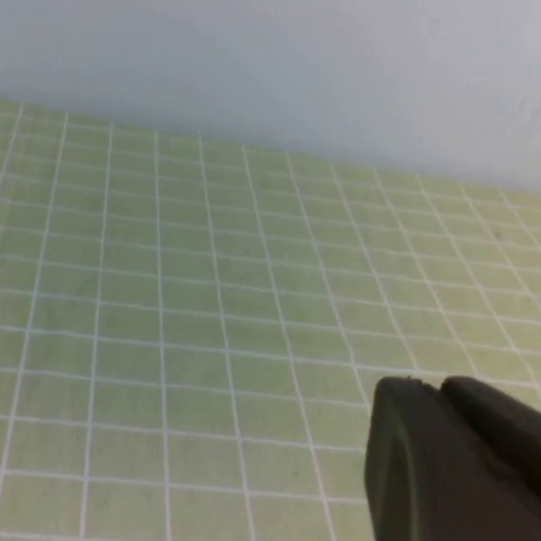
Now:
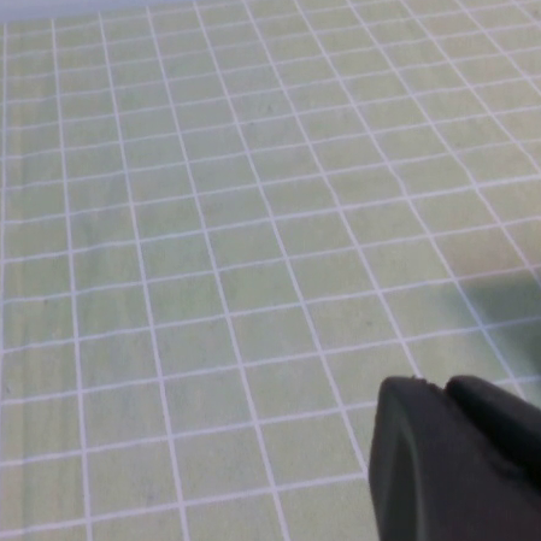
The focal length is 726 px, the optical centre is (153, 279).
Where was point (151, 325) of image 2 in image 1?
[89, 422]
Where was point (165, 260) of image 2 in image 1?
[118, 363]
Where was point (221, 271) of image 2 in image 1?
[168, 388]
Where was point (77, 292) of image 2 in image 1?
[25, 371]
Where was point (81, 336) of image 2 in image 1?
[18, 416]
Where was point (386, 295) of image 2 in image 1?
[317, 452]
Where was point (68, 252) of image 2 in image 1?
[25, 330]
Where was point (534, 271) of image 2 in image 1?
hidden
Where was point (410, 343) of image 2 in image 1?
[330, 504]
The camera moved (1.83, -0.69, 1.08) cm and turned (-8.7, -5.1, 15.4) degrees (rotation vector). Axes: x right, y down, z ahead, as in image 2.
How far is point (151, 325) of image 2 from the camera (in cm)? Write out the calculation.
In image 1: (89, 422)
Lens distortion: small
Corrected for the turn = (89, 422) rotated by (8.7, 5.1, -15.4) degrees = (179, 314)
Disparity in x = 179 − 151 = 28 px
Pixels from centre = 179 − 153 = 26 px
Depth = (focal length × move right − pixels from centre × move ahead) / disparity = (726 × 1.83 − 26 × 1.08) / 28 = (1328.58 − 28.08) / 28 = 1300.5 / 28 = 46.4 cm
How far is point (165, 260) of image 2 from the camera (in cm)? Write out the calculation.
In image 1: (118, 363)
Lens distortion: small
Corrected for the turn = (118, 363) rotated by (8.7, 5.1, -15.4) degrees = (191, 251)
Disparity in x = 191 − 165 = 26 px
Pixels from centre = 191 − 153 = 38 px
Depth = (focal length × move right − pixels from centre × move ahead) / disparity = (726 × 1.83 − 38 × 1.08) / 26 = (1328.58 − 41.04) / 26 = 1287.54 / 26 = 49.5 cm
